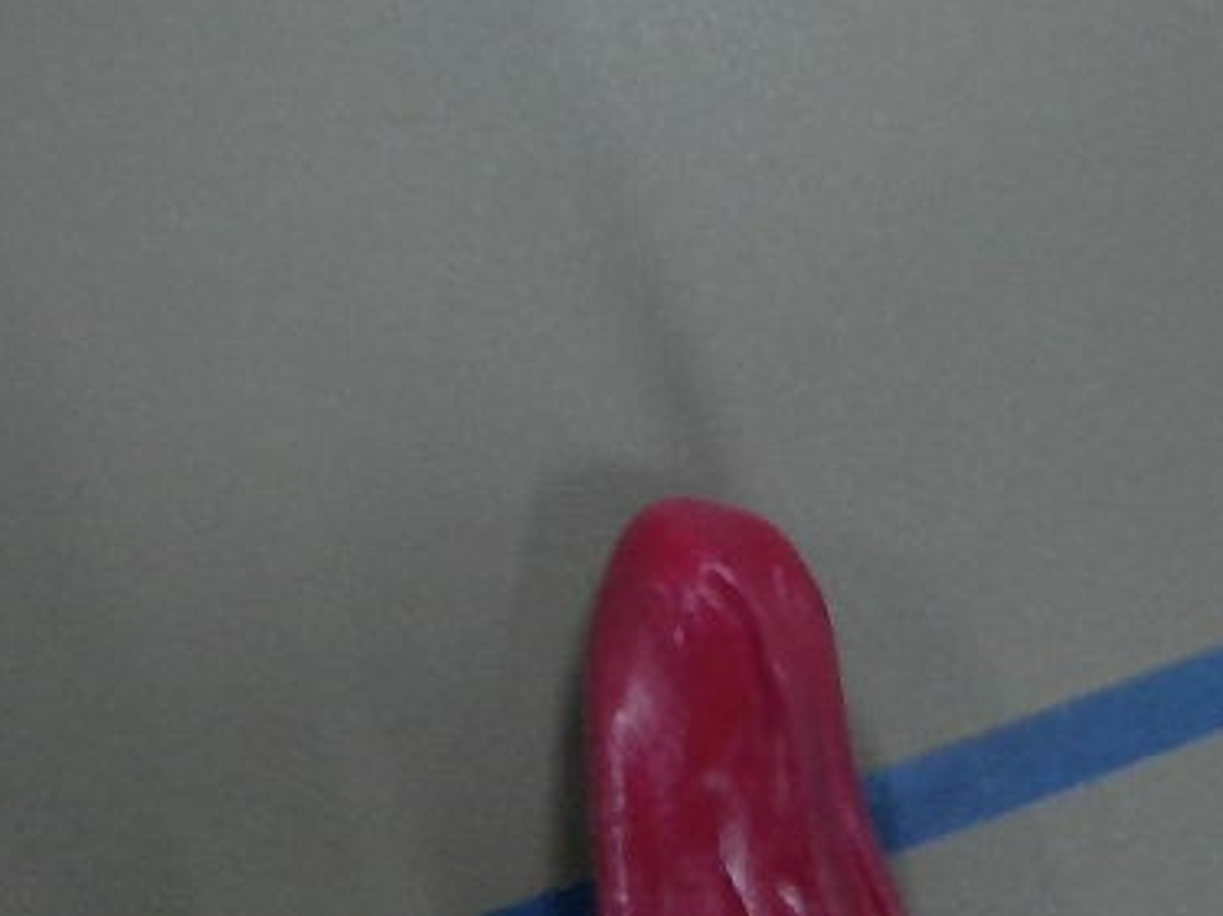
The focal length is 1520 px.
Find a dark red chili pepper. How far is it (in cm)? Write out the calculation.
Pixel: (747, 894)
Endpoints: (591, 773), (852, 755)
Size in pixels = sqrt((852 - 591)**2 + (773 - 755)**2) = 262 px
Real size ~ 2.8 cm
Depth = focal length * real size / size in pixels = 1520 * 2.8 / 262 = 16.2 cm
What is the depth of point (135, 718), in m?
0.17
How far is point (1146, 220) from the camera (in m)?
0.21
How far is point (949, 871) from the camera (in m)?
0.18
